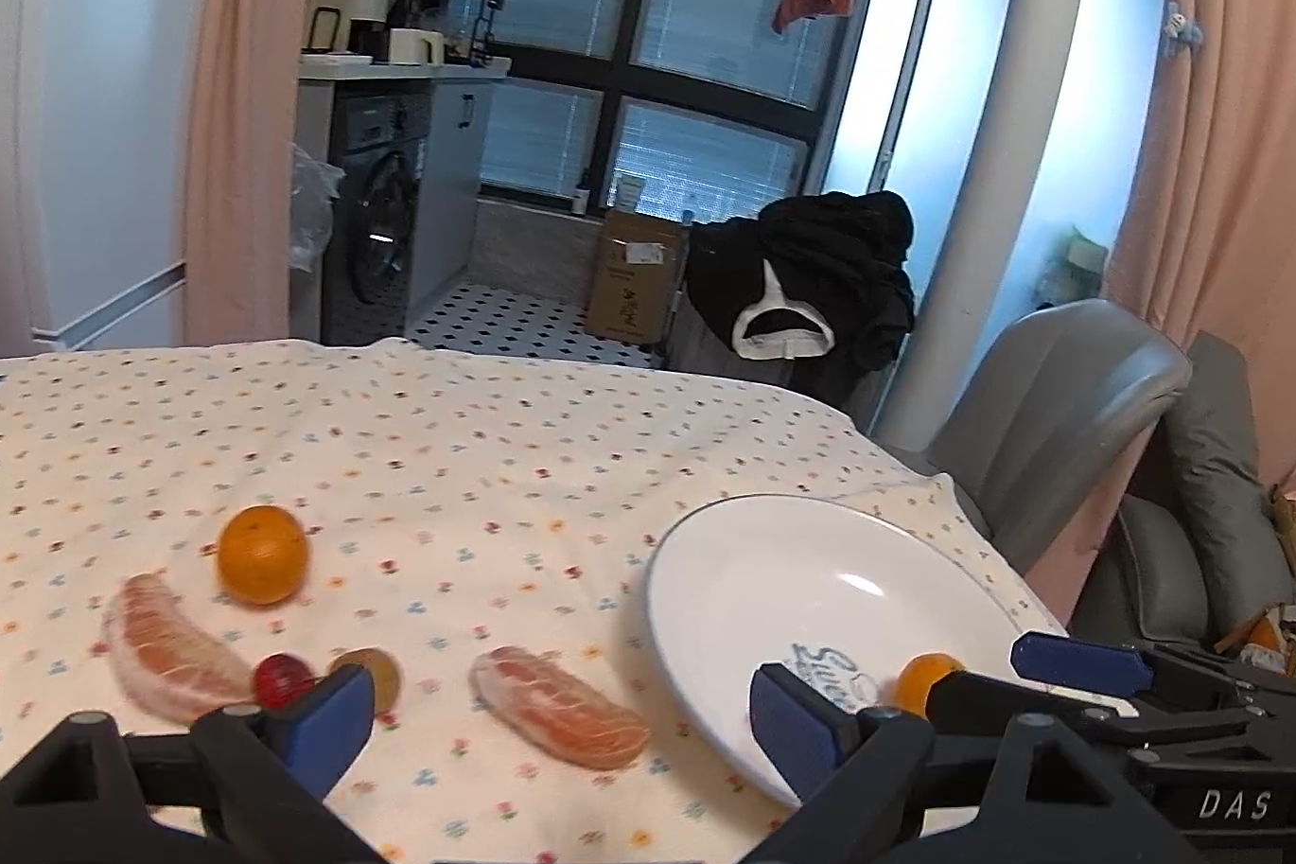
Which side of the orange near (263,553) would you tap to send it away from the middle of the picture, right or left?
Right
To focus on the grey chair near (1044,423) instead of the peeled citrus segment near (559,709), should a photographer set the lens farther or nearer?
Farther
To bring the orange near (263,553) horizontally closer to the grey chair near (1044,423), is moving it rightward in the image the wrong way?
No
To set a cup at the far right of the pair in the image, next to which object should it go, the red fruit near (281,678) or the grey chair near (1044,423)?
The grey chair
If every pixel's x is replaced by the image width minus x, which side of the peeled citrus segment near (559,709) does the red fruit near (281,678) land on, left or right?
Right
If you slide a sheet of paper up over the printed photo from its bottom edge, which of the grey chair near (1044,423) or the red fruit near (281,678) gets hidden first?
The red fruit
